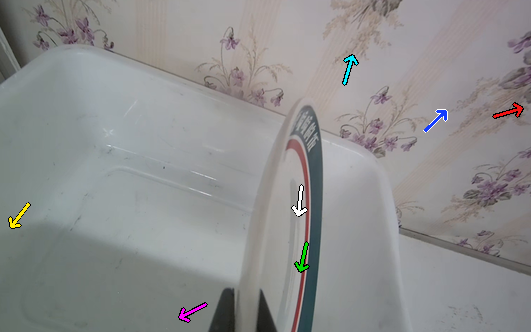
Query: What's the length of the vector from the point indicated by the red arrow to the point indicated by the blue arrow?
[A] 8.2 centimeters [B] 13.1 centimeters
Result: A
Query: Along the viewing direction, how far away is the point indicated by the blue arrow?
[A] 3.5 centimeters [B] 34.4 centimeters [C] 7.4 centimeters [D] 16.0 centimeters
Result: B
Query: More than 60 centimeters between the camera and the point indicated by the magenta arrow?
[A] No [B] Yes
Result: A
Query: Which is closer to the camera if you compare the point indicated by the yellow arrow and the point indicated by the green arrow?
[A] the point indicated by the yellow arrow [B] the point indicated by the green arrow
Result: B
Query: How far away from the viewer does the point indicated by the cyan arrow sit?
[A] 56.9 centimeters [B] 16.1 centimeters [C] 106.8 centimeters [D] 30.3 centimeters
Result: D
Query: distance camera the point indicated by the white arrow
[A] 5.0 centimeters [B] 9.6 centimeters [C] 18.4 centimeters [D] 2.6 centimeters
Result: C
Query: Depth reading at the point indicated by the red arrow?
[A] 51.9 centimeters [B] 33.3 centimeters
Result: B
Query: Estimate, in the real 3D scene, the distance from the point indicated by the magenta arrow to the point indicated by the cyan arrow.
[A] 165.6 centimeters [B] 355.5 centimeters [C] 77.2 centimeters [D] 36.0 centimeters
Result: D
